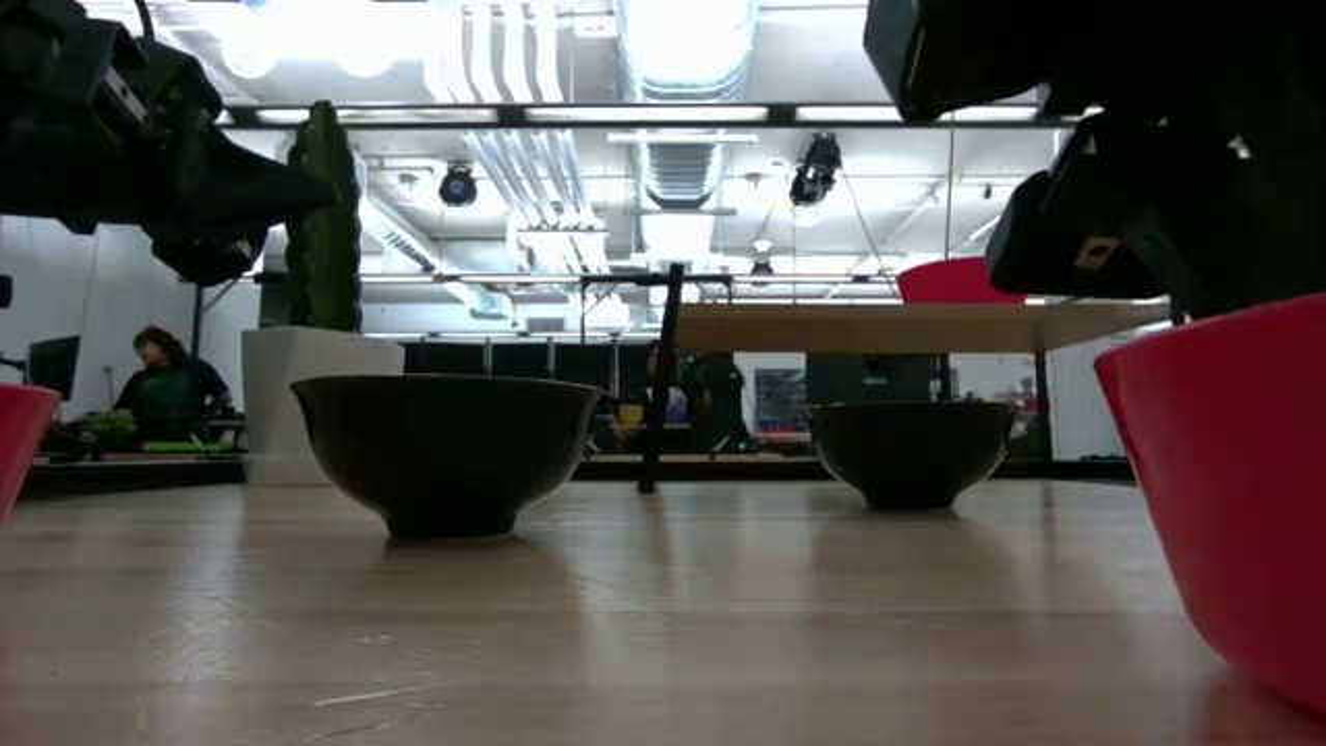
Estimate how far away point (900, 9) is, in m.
0.178
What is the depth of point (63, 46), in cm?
31.0
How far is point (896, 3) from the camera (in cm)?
17.9
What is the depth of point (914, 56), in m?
0.184
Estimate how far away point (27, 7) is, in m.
0.376
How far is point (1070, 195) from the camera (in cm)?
19.0
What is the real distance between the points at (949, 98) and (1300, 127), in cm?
8.8
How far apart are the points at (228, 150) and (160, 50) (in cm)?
7.6
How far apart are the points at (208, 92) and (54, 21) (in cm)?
7.7
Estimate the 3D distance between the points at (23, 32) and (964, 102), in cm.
48.9
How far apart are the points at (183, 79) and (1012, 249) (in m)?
0.460
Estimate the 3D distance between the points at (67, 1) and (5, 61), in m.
0.055
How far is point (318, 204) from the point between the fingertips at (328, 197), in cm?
0.8
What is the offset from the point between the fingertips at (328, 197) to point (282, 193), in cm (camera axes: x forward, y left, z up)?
-1.5, 1.9, -0.1
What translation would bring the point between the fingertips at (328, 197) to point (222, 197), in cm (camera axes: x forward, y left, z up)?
-3.1, 4.4, -0.8
